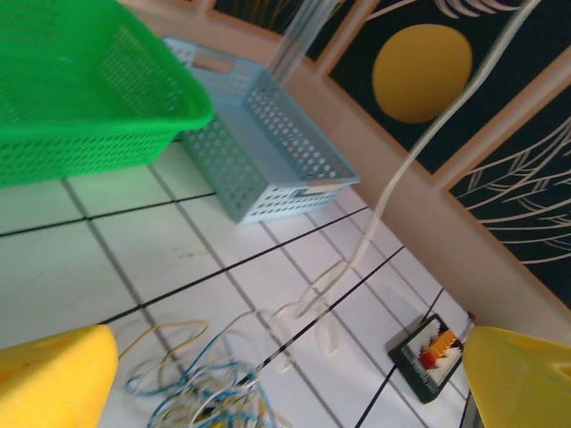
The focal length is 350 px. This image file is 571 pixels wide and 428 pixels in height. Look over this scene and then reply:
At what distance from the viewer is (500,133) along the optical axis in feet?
1.972

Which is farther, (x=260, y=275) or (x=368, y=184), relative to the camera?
(x=368, y=184)

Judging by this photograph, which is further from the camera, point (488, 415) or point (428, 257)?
point (428, 257)

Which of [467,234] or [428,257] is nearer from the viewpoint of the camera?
[467,234]

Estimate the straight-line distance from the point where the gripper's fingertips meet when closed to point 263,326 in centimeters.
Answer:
27.3

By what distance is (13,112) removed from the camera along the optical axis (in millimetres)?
351

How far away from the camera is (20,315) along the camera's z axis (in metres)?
0.244

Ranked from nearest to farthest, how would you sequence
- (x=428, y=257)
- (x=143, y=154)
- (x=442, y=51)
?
(x=143, y=154) < (x=442, y=51) < (x=428, y=257)

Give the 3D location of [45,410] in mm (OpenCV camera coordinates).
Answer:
(-46, 38, 68)

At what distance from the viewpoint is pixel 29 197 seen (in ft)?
1.006

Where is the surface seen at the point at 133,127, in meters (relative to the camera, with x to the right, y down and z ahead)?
(-0.126, -0.074, 0.294)

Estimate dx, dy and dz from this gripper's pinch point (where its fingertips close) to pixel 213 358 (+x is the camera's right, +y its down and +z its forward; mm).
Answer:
(-62, 89, 208)

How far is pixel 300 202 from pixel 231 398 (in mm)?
266

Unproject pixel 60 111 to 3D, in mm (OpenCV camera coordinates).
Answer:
(-248, -116, 388)

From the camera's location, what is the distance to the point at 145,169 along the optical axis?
1.347 feet

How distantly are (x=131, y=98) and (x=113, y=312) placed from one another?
282 millimetres

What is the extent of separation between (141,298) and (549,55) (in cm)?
67.1

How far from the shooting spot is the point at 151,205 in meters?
0.379

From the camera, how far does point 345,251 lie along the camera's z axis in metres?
0.535

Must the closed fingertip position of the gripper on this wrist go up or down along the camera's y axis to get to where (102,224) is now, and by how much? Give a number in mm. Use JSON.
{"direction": "up", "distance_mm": 26}

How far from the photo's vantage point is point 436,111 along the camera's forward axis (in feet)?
2.136

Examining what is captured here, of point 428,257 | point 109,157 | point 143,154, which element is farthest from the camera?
point 428,257

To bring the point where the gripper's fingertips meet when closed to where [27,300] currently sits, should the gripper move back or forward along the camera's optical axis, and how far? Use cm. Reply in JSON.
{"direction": "forward", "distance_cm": 15.9}

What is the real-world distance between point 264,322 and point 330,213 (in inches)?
10.71

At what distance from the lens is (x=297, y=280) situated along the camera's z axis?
1.410 feet

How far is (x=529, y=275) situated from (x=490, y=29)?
42.5cm
